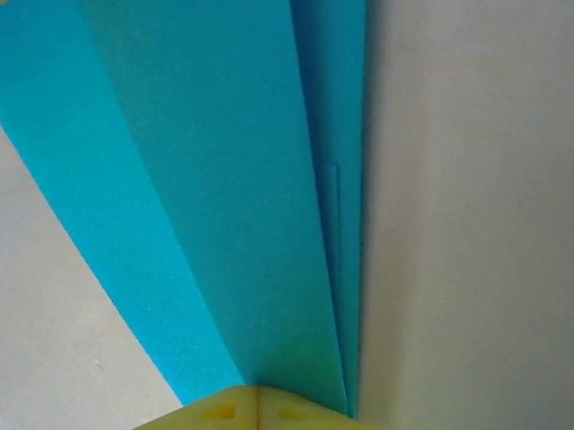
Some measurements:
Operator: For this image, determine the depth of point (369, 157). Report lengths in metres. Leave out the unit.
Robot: 0.066
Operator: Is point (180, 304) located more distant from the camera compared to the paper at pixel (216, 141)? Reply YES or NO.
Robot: YES
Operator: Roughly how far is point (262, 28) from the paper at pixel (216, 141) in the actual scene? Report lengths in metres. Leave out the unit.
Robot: 0.018
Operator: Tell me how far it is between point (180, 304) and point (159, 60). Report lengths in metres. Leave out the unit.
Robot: 0.047
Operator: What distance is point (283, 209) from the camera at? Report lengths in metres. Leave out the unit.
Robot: 0.072
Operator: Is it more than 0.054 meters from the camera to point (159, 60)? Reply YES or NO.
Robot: YES
